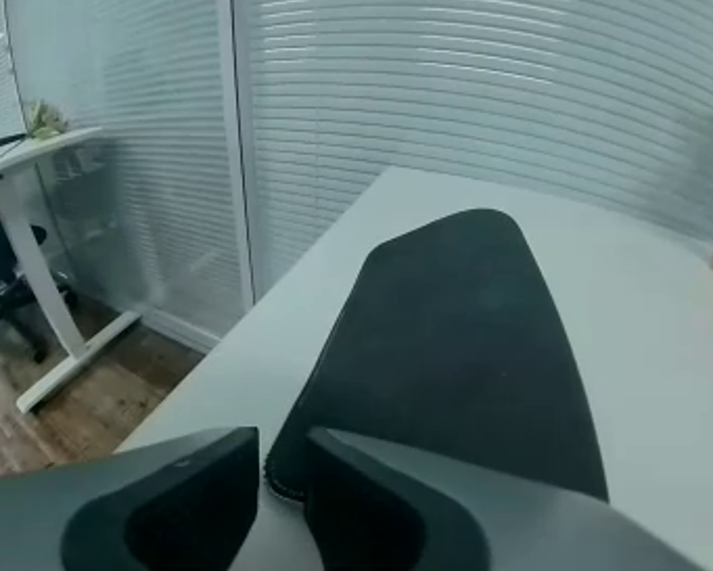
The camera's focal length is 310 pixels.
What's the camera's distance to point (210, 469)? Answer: 0.071 m
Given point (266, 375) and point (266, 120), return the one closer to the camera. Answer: point (266, 375)
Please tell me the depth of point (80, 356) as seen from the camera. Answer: 0.887 m
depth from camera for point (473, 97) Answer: 0.478 m
